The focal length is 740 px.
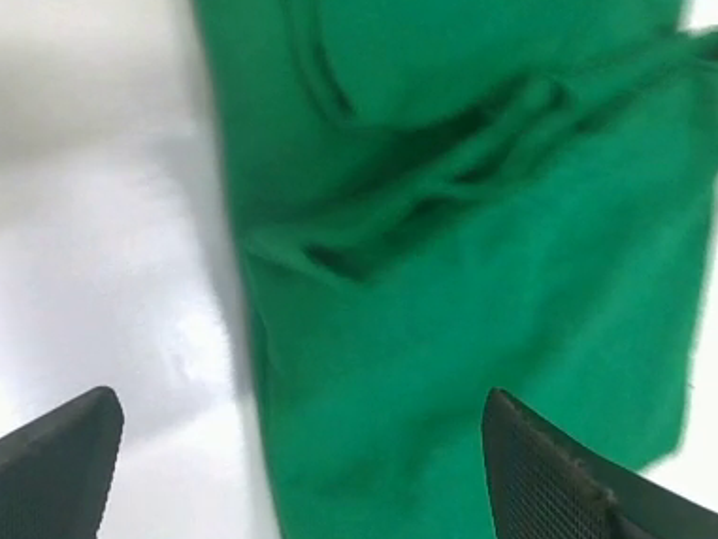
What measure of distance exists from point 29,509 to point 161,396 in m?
0.114

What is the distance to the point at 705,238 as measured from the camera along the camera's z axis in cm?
31.9

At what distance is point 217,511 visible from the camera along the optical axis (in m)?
0.236

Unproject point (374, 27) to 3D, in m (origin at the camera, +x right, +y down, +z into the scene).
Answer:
(0.004, -0.068, 0.213)

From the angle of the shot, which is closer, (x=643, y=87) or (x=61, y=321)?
(x=61, y=321)

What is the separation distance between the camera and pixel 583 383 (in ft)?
0.976

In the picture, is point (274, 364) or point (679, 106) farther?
point (679, 106)

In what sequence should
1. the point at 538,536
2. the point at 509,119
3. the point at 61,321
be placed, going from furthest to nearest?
the point at 509,119, the point at 61,321, the point at 538,536

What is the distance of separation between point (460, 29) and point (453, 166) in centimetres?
4.1

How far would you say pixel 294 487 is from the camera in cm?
24.2

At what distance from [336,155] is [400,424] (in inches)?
3.81

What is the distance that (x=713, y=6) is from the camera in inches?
12.44

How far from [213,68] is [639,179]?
170 millimetres

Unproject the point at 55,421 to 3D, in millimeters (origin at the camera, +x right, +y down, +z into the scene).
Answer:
(-50, 25, 119)

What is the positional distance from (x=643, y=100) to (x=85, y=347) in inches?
8.11

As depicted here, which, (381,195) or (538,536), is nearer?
(538,536)

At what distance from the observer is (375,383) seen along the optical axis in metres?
0.246

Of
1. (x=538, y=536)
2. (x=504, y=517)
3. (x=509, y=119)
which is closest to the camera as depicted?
(x=538, y=536)

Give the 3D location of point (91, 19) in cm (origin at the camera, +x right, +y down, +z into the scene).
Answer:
(-6.4, -6.0, 17.8)

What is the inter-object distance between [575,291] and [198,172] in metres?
0.152

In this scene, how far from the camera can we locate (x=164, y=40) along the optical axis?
18.9 cm

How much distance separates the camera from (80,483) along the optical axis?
12.2 centimetres

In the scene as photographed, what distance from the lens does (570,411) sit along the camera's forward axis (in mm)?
298
